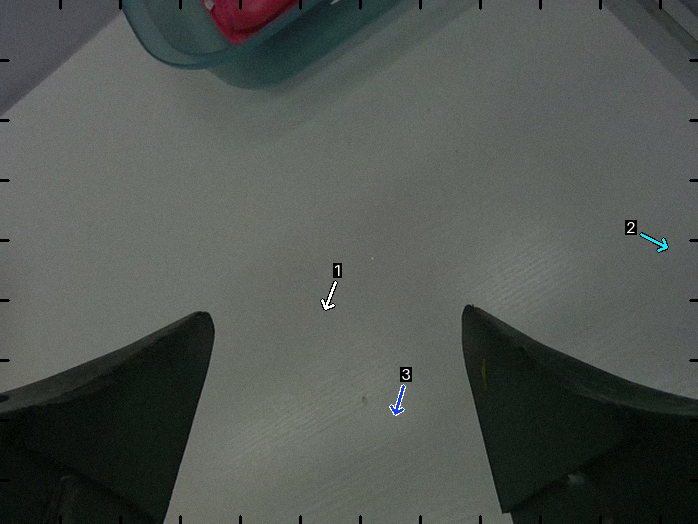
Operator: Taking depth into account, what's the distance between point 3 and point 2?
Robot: About 195 mm
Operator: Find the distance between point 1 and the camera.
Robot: About 315 mm
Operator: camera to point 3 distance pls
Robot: About 285 mm
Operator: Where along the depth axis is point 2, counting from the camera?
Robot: About 258 mm
